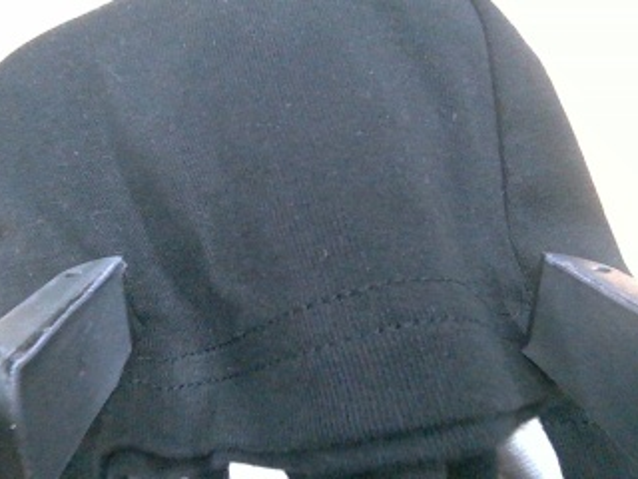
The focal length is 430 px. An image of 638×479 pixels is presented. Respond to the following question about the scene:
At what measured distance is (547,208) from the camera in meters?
0.100

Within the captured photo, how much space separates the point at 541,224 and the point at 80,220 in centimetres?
10.0

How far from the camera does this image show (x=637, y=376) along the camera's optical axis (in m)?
0.067

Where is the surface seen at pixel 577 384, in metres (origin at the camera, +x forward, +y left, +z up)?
(0.078, -0.045, -0.025)

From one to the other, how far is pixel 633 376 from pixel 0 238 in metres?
0.119

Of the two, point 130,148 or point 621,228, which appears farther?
point 621,228

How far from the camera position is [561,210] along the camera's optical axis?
10.1 centimetres

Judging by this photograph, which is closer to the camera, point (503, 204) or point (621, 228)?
point (503, 204)

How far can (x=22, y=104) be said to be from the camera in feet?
0.308

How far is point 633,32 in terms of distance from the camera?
168 mm

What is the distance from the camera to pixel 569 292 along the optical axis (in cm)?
7.8

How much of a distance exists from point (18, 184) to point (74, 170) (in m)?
0.013

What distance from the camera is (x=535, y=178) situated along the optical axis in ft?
0.331

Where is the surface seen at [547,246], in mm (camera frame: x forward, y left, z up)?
(97, -49, -2)

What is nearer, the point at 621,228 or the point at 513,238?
the point at 513,238

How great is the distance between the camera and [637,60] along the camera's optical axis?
16.3 cm

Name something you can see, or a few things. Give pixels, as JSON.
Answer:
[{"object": "stitched hem", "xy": [316, 304]}]
